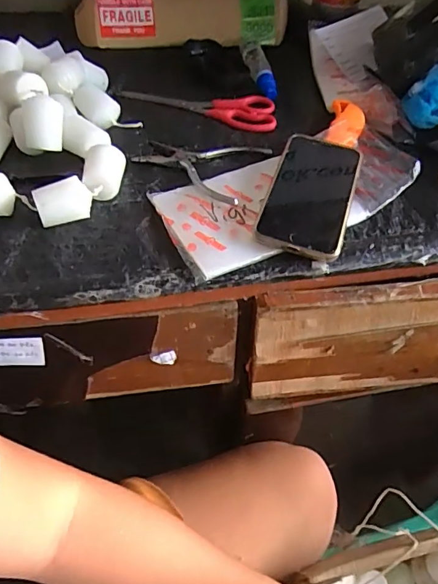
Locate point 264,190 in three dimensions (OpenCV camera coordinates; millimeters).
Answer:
(45, -100, 468)

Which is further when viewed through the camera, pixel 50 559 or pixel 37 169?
pixel 37 169

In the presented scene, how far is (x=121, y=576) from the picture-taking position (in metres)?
0.355

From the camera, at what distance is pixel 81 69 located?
1.785ft

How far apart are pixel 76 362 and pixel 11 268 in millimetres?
107

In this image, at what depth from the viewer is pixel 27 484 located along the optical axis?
0.327 metres

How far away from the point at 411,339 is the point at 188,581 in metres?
0.299

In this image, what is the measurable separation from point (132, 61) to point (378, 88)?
1.075ft

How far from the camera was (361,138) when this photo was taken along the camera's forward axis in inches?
20.83

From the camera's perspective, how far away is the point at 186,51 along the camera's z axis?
2.102ft

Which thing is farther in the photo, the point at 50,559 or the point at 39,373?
the point at 39,373

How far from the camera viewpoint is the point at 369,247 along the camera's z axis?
434mm

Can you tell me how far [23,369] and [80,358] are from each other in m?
0.052

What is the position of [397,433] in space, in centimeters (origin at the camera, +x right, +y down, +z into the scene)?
(28.7, 22.8, 76.2)

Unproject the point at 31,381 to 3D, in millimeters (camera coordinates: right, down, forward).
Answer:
(-177, 84, 450)

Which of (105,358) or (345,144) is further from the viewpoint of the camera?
(345,144)

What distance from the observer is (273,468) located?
20.18 inches

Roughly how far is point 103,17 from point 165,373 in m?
0.475

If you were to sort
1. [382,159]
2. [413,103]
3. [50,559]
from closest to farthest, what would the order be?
[50,559] < [382,159] < [413,103]

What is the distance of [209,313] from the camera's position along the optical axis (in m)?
0.437

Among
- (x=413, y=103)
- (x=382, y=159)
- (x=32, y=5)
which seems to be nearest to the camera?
(x=382, y=159)

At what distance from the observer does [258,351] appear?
0.462 meters

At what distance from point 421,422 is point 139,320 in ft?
1.777
